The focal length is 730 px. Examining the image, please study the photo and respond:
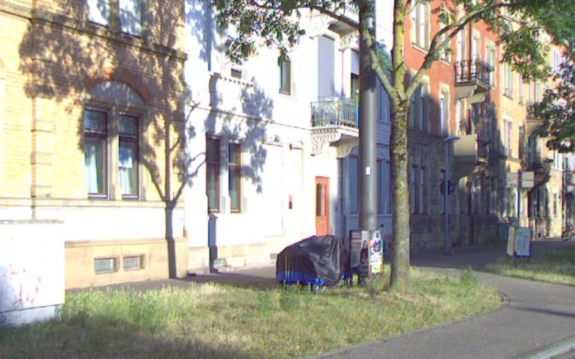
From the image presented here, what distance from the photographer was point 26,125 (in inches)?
519

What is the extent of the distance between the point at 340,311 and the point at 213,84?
31.4 feet

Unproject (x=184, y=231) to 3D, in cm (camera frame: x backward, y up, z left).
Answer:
(-1736, -119, 249)

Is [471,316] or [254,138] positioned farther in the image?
[254,138]

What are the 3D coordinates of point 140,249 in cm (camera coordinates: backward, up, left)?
(-1574, -148, 324)

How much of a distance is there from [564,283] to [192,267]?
26.8 feet

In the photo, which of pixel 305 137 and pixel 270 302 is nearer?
pixel 270 302

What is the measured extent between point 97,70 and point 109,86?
1.64 feet

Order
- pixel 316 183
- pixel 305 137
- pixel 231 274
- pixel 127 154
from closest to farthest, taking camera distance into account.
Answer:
pixel 127 154
pixel 231 274
pixel 305 137
pixel 316 183

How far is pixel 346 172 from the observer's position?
25.5 m

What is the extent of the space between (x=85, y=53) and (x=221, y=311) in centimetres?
663

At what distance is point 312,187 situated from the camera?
926 inches

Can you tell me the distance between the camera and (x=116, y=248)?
15.0 meters

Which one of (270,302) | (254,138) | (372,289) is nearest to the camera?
(270,302)

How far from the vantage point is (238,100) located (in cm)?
1980

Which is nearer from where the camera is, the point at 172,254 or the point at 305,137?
the point at 172,254

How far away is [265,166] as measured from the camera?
21409 millimetres

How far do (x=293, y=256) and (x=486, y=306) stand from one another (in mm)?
3571

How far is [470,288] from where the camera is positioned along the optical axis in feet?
47.4

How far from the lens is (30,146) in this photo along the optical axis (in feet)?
43.4

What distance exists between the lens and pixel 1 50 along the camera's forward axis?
1274 centimetres

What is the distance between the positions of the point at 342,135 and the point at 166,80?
963 cm

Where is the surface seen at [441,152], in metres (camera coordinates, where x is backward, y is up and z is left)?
(-34.75, 1.13, -6.78)
